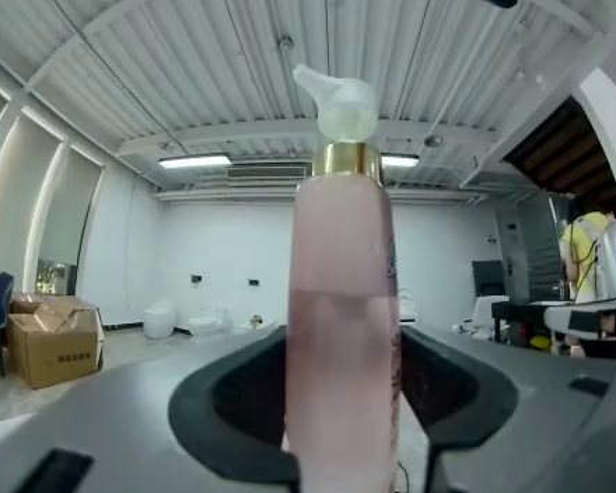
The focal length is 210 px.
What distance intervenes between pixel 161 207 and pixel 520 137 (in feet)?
20.829

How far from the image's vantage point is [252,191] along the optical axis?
356.1cm

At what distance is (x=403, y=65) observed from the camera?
4.487ft

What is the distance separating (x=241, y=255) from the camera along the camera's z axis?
12.968ft

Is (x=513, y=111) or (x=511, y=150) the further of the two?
(x=511, y=150)

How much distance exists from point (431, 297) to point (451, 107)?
296.9 centimetres

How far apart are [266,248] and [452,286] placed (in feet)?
11.231

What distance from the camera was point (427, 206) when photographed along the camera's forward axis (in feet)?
11.515

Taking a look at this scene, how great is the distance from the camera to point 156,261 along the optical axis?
13.714ft

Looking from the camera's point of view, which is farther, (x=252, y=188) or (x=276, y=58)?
(x=252, y=188)

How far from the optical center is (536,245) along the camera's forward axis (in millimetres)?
1568

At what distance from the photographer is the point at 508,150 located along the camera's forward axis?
1.804m

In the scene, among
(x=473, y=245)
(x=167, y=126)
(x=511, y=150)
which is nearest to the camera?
(x=511, y=150)

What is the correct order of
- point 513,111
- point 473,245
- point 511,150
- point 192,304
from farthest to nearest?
point 192,304 → point 473,245 → point 511,150 → point 513,111

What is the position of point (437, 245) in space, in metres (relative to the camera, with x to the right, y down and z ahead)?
(2.310, 0.030, 3.365)

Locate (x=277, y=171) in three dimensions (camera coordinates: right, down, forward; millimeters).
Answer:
(-488, -1150, 3172)

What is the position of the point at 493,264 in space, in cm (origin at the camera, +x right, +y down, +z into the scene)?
(333.0, 41.5, 298.3)

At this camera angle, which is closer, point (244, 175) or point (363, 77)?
point (363, 77)

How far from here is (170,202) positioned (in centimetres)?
443.1

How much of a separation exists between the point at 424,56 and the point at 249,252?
382.6 centimetres

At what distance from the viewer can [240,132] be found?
236.5cm

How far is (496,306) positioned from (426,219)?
7.452ft

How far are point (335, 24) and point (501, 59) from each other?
154.1cm
